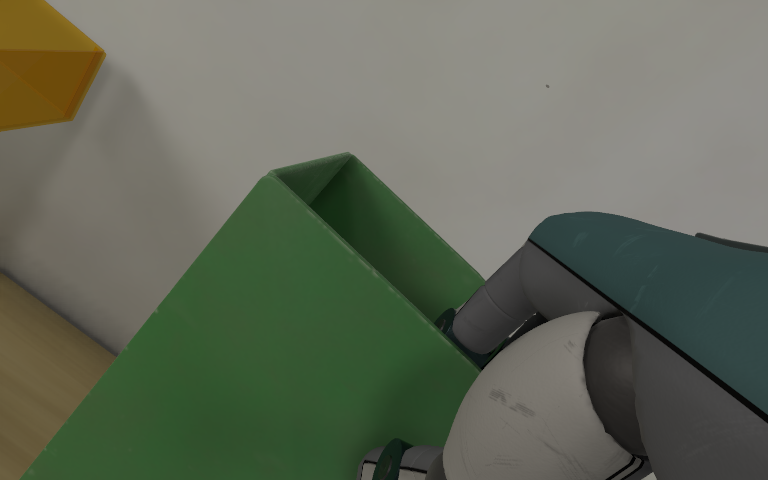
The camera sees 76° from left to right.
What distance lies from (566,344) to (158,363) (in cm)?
14.1

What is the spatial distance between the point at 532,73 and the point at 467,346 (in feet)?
0.81

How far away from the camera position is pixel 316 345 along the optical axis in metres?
0.16

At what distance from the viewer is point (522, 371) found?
85 millimetres

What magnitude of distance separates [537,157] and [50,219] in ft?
1.36

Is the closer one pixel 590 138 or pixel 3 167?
pixel 590 138

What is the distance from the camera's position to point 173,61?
36.9cm

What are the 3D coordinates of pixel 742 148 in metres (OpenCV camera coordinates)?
(0.241, -0.061, 0.332)

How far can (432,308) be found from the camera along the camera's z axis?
0.800ft

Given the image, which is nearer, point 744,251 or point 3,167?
point 744,251

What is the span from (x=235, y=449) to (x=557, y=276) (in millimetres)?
129

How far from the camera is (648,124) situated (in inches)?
13.19

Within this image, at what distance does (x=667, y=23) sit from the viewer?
313 millimetres

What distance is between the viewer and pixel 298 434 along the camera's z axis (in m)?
0.17

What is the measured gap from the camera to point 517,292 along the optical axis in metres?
0.14

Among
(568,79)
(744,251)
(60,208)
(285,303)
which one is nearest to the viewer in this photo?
(744,251)

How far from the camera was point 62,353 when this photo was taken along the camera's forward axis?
443 millimetres

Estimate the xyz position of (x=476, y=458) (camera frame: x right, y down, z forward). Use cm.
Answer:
(1.7, 4.0, 9.1)

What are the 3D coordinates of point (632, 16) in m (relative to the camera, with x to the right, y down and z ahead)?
(0.158, -0.142, 0.314)

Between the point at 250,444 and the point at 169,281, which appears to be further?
the point at 169,281

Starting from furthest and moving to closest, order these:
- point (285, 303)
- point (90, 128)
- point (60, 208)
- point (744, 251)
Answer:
1. point (60, 208)
2. point (90, 128)
3. point (285, 303)
4. point (744, 251)

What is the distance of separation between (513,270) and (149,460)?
0.486 ft

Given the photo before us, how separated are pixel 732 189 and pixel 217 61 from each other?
377mm
